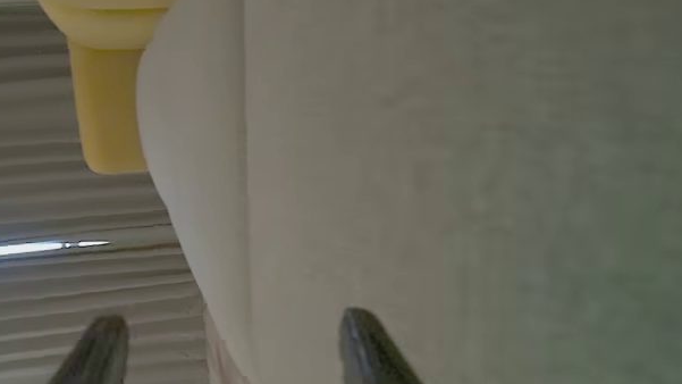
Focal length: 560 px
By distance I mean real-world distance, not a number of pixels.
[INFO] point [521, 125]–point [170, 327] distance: 401.7 cm
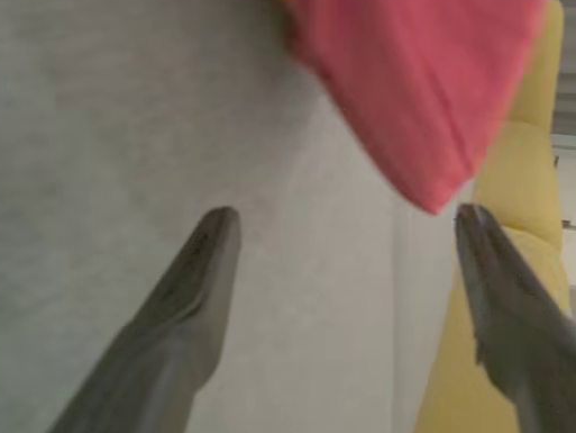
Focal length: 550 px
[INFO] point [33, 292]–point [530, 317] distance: 9.0 cm
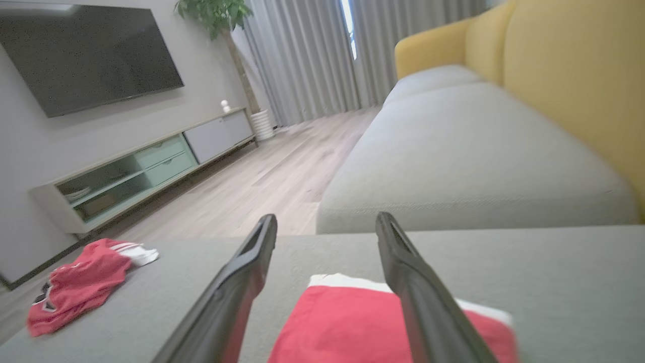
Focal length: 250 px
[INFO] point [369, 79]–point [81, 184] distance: 317.9 cm
